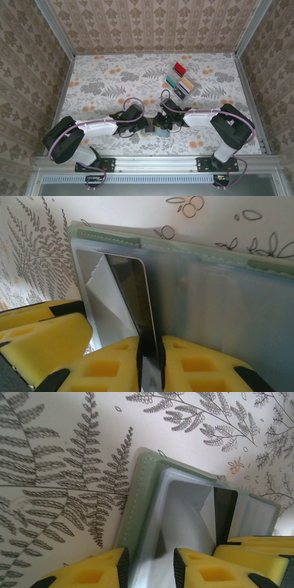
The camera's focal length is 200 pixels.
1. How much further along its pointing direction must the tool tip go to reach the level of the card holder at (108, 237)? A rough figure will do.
I'd say 0.03 m.
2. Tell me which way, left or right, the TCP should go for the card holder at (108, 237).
The answer is left.
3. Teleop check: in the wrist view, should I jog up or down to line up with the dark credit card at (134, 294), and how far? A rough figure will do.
Approximately 0.02 m up.
